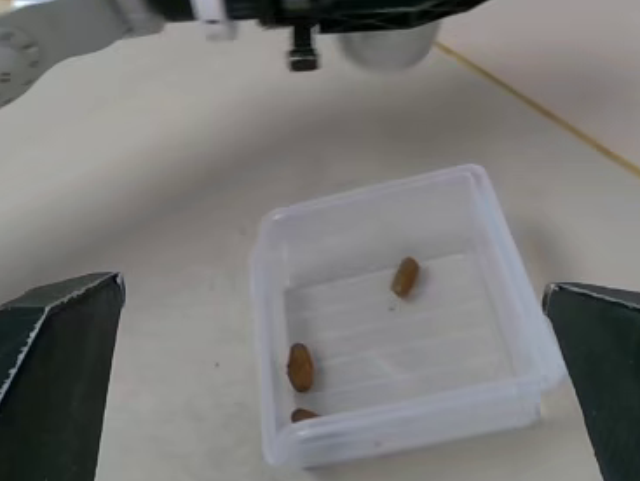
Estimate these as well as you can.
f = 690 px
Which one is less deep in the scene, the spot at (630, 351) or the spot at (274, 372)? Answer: spot at (630, 351)
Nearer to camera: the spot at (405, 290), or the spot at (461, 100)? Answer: spot at (405, 290)
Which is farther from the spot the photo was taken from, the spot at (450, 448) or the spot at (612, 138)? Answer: spot at (612, 138)
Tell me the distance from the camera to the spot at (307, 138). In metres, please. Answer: 0.39
